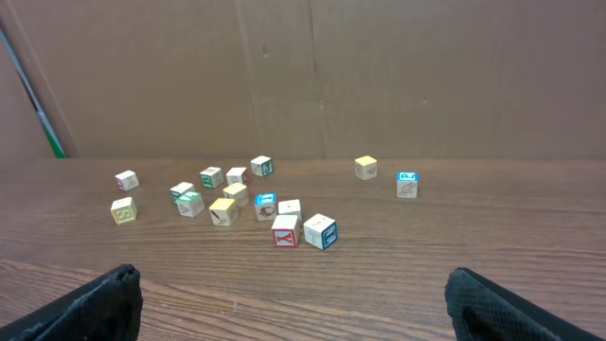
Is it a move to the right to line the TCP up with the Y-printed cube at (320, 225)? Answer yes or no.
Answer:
Yes.
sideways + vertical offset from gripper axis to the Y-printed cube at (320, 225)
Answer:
23 mm right, 153 mm down.
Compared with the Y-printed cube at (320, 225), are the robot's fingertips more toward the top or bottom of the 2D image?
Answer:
Bottom.
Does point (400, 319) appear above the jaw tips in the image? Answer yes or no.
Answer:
No.
